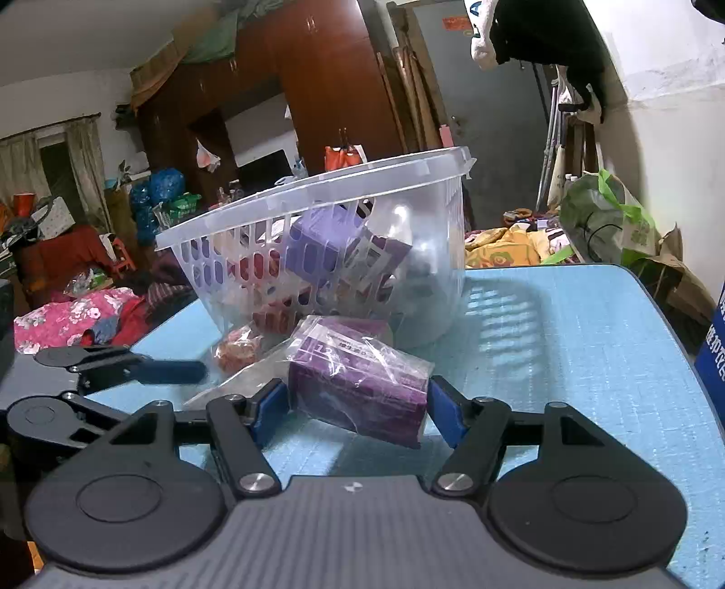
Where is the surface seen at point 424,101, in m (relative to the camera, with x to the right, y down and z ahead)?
(0.513, -1.583, 2.314)

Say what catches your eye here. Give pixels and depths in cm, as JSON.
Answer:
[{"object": "green bag", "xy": [602, 222], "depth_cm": 72.4}, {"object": "blue table", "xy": [566, 344], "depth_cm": 19.9}]

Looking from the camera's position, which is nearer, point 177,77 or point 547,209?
point 547,209

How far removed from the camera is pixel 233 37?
6.805 ft

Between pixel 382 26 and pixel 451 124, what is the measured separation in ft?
3.49

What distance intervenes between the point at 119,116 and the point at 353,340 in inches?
175.51

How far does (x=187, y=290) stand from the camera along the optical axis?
1.00 m

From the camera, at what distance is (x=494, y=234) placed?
3.645 ft

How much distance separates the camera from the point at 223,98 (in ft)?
7.96

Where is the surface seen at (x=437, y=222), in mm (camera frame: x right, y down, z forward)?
(48, -49, 205)

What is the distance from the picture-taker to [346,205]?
0.20 metres

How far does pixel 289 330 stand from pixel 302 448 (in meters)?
0.12

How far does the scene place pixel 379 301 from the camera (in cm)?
23.2

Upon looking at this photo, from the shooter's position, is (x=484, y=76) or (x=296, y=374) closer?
(x=296, y=374)

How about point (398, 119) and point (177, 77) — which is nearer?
point (398, 119)

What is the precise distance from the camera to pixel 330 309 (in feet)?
0.83

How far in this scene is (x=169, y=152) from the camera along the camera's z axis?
2.88 meters

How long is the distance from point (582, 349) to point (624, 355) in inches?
1.25
